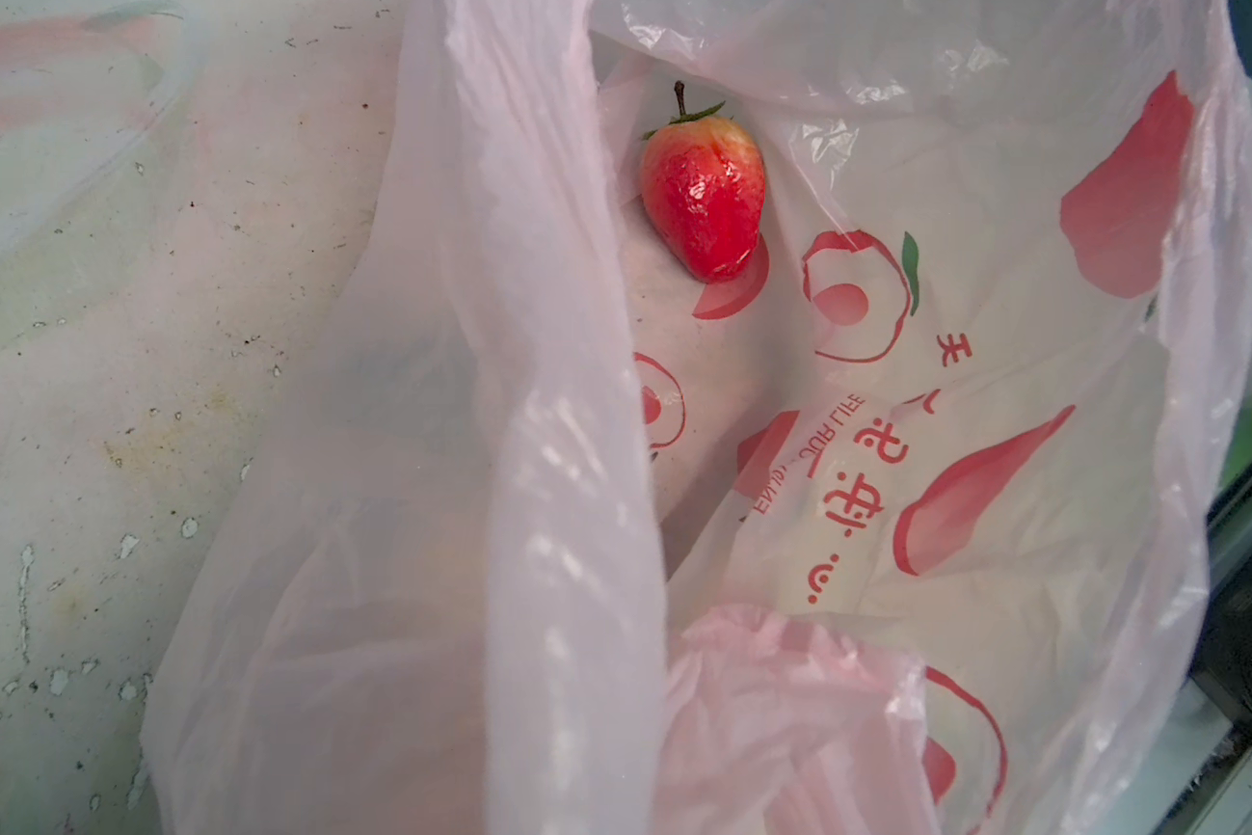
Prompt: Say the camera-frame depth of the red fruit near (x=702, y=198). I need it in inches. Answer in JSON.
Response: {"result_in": 11.3}

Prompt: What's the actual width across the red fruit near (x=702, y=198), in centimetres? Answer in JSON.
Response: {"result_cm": 6.1}

